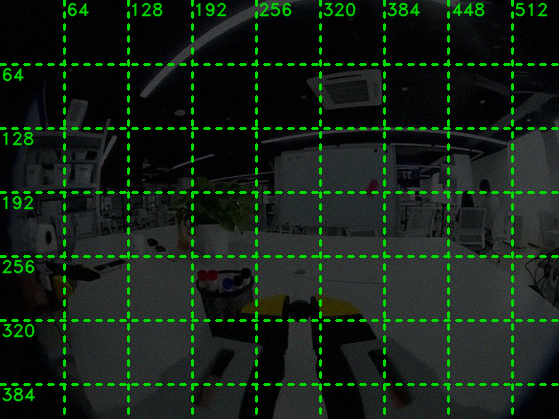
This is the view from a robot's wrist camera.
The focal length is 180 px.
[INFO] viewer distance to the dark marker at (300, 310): 10 cm.
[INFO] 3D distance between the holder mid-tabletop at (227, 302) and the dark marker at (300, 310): 15 cm.
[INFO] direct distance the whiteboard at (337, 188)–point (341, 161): 20 cm.
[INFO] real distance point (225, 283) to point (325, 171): 124 cm.
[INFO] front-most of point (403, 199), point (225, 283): Point (225, 283).
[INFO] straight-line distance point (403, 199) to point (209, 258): 338 cm.
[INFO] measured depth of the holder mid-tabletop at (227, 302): 22 cm.
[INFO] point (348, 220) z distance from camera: 129 cm.
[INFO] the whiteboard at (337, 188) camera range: 130 cm.
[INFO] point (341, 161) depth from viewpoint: 128 cm.
